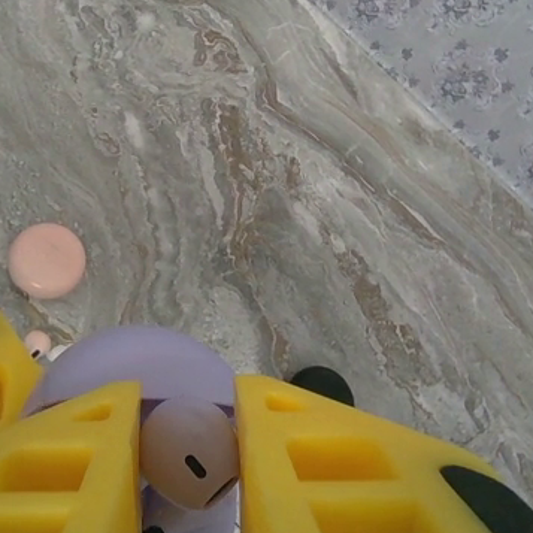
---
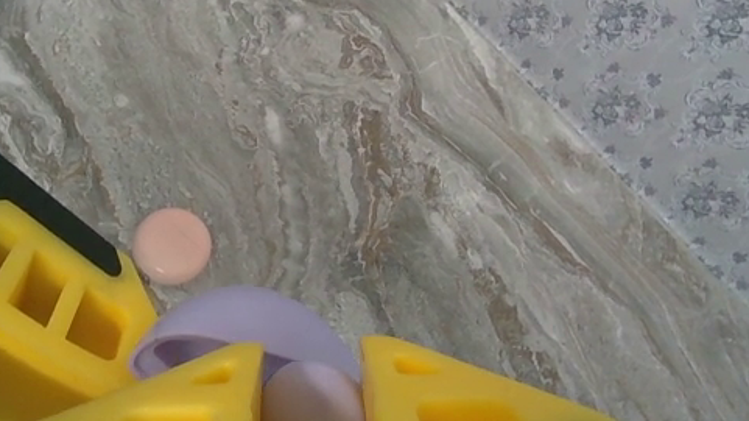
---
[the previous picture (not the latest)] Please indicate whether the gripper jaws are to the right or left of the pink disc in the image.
right
